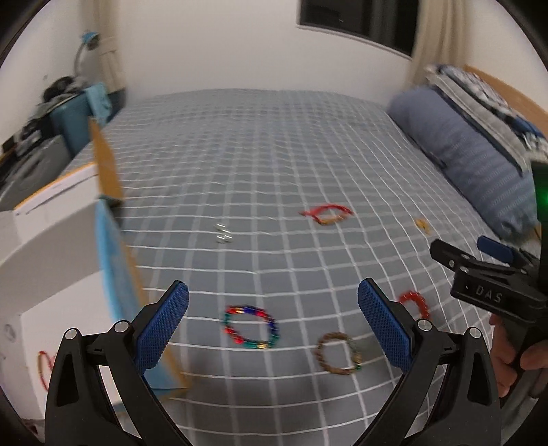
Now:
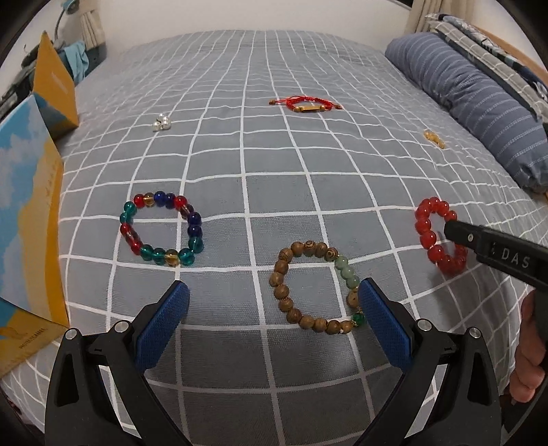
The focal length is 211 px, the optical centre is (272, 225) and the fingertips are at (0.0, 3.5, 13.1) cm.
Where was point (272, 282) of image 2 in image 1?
[315, 353]
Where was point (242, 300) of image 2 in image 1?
[301, 362]
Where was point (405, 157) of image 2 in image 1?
[395, 258]
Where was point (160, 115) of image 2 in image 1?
[218, 223]
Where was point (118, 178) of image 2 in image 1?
[206, 288]
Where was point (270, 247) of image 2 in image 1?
[313, 336]
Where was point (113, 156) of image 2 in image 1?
[192, 264]
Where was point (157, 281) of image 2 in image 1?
[255, 357]
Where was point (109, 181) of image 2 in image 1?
[198, 289]
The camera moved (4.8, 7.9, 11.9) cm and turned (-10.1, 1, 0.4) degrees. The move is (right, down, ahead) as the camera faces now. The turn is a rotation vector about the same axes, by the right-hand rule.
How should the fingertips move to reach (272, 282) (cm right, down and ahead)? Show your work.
In image 1: (315, 353)
Lens distortion: too large to triangulate
Depth by eye ≈ 11.8 cm
Right of the camera = (x − centre x) × depth / focal length = (272 − 272) × 11.8 / 211 = 0.0 cm
Down from the camera = (y − centre y) × depth / focal length = (282 − 225) × 11.8 / 211 = 3.2 cm
Offset = (right, down, depth) − fingertips = (0.0, 3.2, 11.8) − (0.0, 3.5, 13.1) = (0.0, -0.3, -1.3) cm
Would the fingertips close on that exact spot? yes
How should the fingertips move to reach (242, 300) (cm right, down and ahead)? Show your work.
In image 1: (301, 362)
Lens distortion: too large to triangulate
Depth by eye ≈ 11.3 cm
Right of the camera ≈ -1.7 cm
Down from the camera ≈ 4.2 cm
Offset = (right, down, depth) − fingertips = (-1.7, 4.2, 11.3) − (0.0, 3.5, 13.1) = (-1.7, 0.7, -1.8) cm
Would the fingertips close on that exact spot? yes
